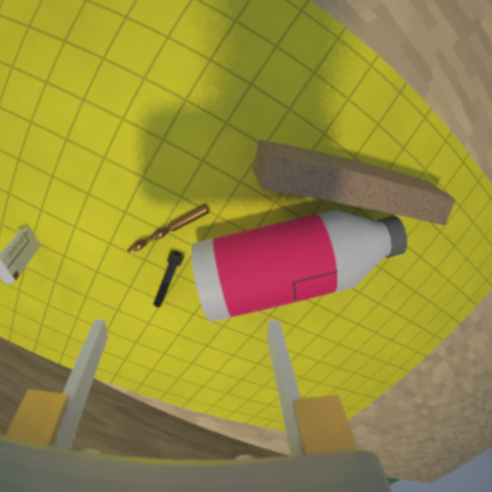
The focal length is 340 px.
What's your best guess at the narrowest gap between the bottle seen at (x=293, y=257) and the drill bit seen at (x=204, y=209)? Approximately 0.014m
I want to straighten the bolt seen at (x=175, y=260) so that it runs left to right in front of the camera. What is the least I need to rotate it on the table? Approximately 65 degrees
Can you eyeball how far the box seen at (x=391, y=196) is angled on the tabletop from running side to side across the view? Approximately 12 degrees
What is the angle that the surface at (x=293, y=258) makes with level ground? Approximately 39 degrees
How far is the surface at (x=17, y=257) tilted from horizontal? Approximately 90 degrees
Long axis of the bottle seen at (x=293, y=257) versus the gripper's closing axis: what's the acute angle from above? Approximately 14 degrees
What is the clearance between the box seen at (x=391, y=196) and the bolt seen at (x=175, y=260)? Approximately 0.083m
